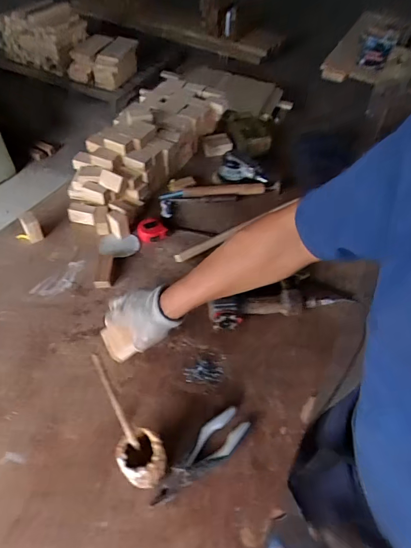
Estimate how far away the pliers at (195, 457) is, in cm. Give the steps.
Edge pixels: (237, 409), (152, 505)
Physical span across the line of sight ≈ 20.8 cm
Apparent span = √((237 - 152)² + (505 - 409)²) = 128 px
Focal length ≈ 360 px
Distance from the camera = focal length · physical span / apparent span = 360 · 20.8 / 128 = 58.5 cm
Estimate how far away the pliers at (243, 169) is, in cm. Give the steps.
Edge pixels: (218, 174), (268, 178)
Physical span across the line of sight ≈ 13.7 cm
Apparent span = √((268 - 218)² + (178 - 174)²) = 50 px
Distance from the camera = focal length · physical span / apparent span = 360 · 13.7 / 50 = 98.6 cm
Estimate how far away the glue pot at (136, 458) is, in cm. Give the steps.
Edge pixels: (141, 427), (141, 489)
Physical span across the line of sight ≈ 9.3 cm
Apparent span = 489 - 427 = 62 px
Distance from the camera = focal length · physical span / apparent span = 360 · 9.3 / 62 = 54.0 cm
